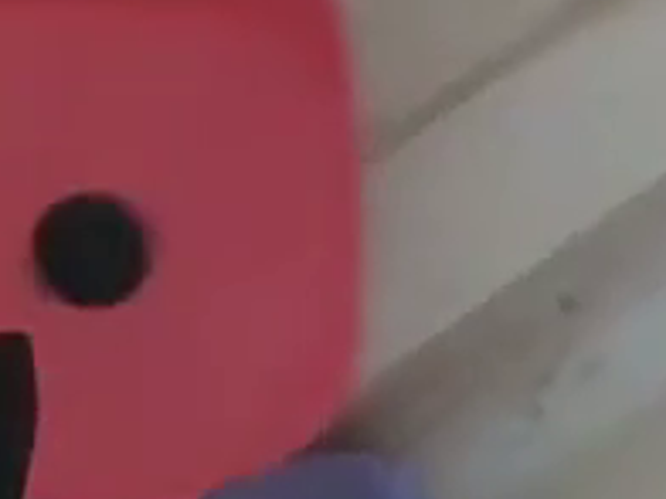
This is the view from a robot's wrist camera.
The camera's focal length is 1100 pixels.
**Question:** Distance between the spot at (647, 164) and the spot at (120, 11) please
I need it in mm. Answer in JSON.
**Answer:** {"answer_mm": 143}

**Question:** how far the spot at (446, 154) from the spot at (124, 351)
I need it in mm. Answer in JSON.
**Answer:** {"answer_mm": 107}

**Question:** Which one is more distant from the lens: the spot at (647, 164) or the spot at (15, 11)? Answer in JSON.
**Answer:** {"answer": "spot at (647, 164)"}

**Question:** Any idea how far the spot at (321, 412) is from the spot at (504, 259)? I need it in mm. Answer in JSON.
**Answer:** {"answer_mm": 97}

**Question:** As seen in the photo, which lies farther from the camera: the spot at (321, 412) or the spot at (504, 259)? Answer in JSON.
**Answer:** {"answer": "spot at (504, 259)"}

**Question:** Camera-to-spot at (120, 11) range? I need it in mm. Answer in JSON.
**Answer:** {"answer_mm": 147}

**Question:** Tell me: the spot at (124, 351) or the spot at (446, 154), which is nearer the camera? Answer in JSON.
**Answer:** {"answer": "spot at (124, 351)"}

